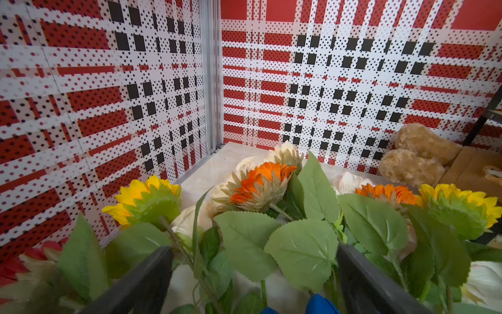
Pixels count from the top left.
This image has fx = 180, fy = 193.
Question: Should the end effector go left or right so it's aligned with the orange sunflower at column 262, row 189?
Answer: right

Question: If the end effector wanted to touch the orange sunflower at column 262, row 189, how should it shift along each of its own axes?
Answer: 0.011 m to the right / 0.053 m down / 0.124 m forward

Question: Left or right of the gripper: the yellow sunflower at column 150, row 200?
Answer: left

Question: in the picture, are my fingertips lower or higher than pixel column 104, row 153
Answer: lower

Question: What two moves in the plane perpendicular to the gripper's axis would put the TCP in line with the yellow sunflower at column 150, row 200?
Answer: 0.133 m to the left / 0.063 m down

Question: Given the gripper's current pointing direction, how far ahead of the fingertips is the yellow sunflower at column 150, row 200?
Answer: 0.116 m

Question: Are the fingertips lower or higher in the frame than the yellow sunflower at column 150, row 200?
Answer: lower

